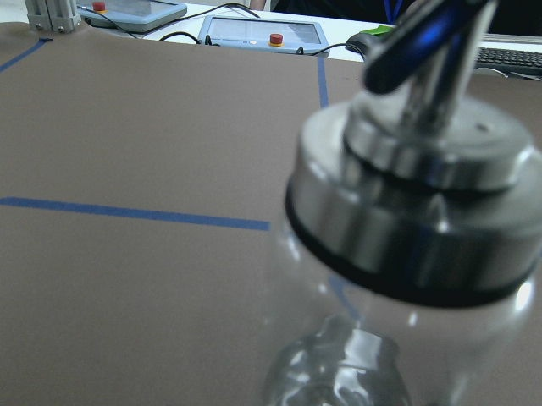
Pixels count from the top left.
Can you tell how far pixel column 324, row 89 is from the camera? 51.9 cm
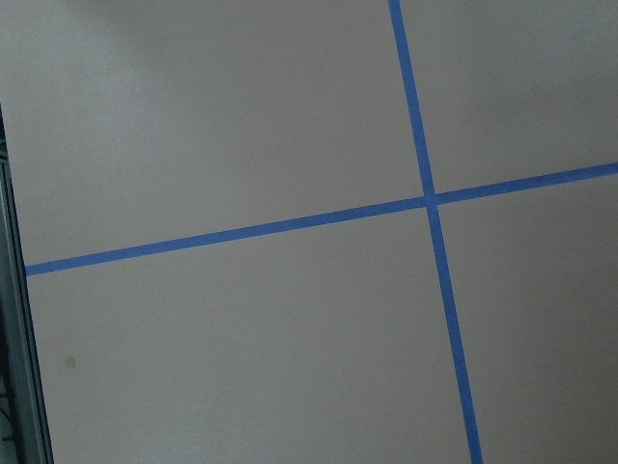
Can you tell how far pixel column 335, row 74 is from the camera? 41.9 cm
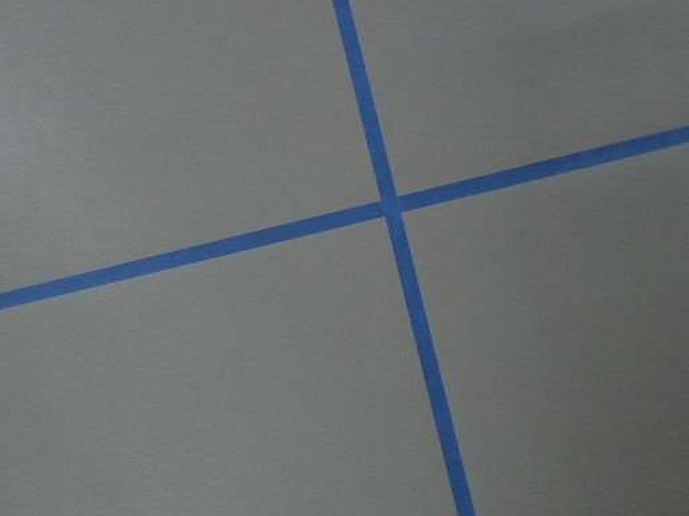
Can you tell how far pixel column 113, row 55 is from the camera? 39.4 cm
